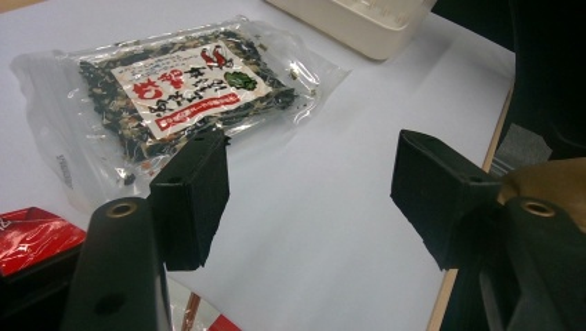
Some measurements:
Is the spot at x=408, y=106 less than 60 centimeters from the camera?
A) Yes
B) No
Answer: A
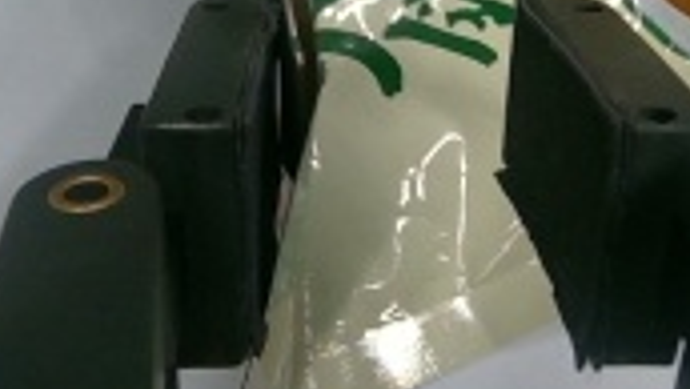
Is the spot at x=18, y=246 less than 4 centimeters from the camera?
A) Yes
B) No
Answer: B
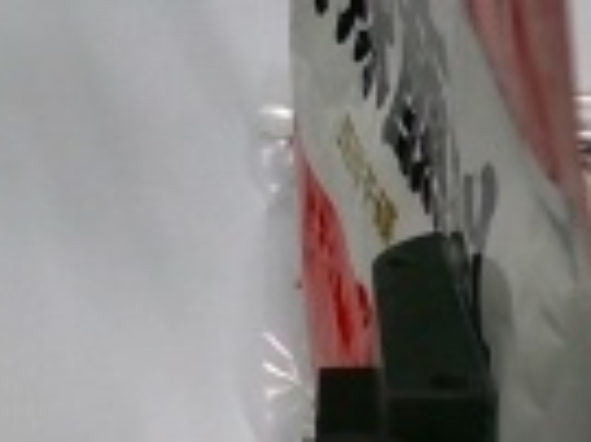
Is the spot at x=444, y=369 less than 3 centimeters from the camera?
A) Yes
B) No
Answer: B
